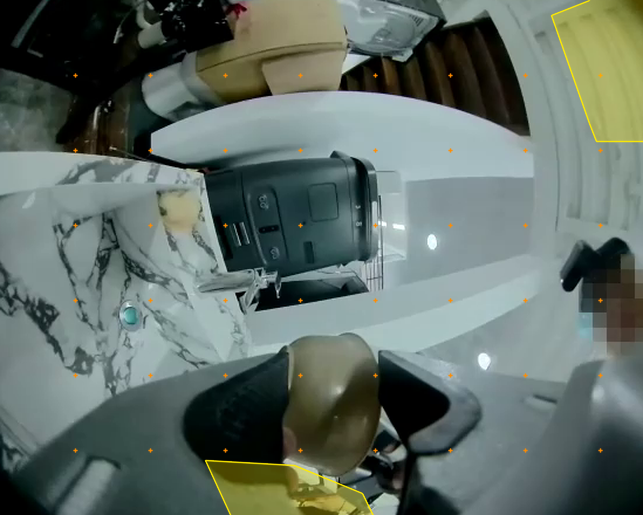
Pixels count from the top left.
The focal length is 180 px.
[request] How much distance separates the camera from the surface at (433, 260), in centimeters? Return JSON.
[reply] {"answer_cm": 416}
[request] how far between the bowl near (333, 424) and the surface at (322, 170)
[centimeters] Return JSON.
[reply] {"answer_cm": 80}
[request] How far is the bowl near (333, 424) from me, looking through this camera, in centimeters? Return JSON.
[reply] {"answer_cm": 8}
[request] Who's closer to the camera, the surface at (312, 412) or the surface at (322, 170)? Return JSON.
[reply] {"answer": "surface at (312, 412)"}
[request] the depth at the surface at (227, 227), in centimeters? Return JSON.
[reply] {"answer_cm": 72}
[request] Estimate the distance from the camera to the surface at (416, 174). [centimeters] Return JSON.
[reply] {"answer_cm": 231}
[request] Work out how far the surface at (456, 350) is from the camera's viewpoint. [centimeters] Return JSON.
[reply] {"answer_cm": 420}
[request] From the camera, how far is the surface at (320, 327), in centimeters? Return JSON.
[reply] {"answer_cm": 59}
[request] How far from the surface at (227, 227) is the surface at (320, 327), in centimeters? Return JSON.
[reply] {"answer_cm": 56}
